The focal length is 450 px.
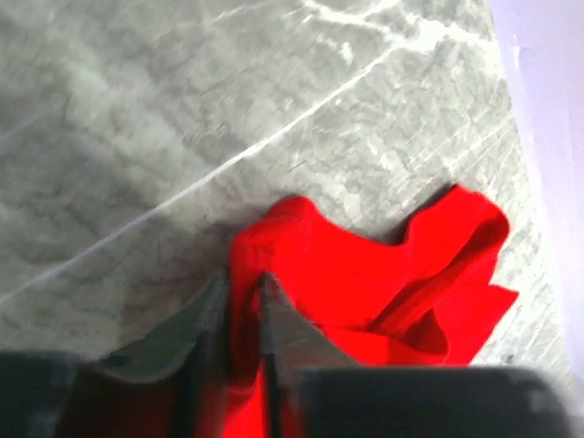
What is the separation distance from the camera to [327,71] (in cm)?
17.5

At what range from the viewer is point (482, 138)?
0.890 ft

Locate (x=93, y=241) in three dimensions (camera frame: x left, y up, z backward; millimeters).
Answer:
(62, -7, -136)

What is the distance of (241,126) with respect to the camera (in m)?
0.158

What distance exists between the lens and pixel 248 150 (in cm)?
16.3

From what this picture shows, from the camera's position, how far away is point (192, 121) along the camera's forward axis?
14.4 cm

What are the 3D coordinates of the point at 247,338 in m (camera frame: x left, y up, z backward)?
(0.014, -0.037, -0.136)

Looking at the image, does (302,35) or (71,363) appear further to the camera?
(302,35)

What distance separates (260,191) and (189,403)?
11.0cm

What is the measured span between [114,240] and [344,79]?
10.9cm

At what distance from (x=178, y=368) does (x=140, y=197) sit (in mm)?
85

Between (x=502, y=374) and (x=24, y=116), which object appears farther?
(x=24, y=116)

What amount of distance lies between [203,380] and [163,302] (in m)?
0.081

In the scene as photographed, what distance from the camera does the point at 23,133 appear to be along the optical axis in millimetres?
113

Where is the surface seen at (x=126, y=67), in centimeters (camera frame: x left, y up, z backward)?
(4.7, 4.3, -12.5)

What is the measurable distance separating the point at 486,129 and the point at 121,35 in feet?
0.726

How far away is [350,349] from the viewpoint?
23.3 centimetres

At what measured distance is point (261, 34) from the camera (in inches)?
5.93

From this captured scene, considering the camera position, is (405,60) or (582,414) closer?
(405,60)

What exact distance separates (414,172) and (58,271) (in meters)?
0.177

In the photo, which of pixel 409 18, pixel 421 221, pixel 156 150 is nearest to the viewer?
pixel 156 150

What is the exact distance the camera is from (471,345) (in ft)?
1.006

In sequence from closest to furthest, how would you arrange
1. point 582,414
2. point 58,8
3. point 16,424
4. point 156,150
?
point 16,424, point 58,8, point 156,150, point 582,414
